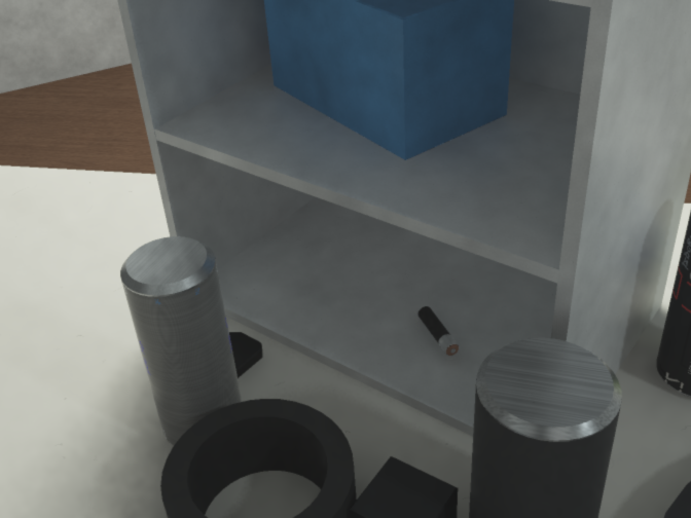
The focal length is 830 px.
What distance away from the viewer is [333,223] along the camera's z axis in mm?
706

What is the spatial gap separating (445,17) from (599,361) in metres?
0.21

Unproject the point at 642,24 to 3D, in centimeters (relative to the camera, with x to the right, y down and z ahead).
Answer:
(12.9, -10.2, 36.6)

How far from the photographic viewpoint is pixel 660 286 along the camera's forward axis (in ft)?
1.93

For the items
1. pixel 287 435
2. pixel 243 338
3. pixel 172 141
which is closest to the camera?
pixel 287 435

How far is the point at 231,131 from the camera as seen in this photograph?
1.806ft

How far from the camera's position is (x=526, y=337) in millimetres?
580

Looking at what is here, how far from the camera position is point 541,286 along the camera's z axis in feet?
2.05

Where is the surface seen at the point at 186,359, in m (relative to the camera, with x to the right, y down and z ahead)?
(-0.090, 0.057, 0.472)

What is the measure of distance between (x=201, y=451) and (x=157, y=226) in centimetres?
31.0

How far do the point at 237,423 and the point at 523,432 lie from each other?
180 mm

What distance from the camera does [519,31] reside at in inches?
22.30

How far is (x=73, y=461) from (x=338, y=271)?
0.24m

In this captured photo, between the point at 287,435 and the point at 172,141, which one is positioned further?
the point at 172,141

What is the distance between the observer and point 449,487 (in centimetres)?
44.2

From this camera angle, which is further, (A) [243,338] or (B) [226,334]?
(A) [243,338]

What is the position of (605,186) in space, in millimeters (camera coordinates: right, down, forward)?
(124, -34, 400)

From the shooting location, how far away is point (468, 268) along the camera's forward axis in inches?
25.42

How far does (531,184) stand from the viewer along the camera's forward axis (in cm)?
47.7

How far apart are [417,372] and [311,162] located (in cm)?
15.9

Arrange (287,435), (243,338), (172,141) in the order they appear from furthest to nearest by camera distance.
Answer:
(243,338) > (172,141) > (287,435)

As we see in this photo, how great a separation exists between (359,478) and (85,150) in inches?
79.90
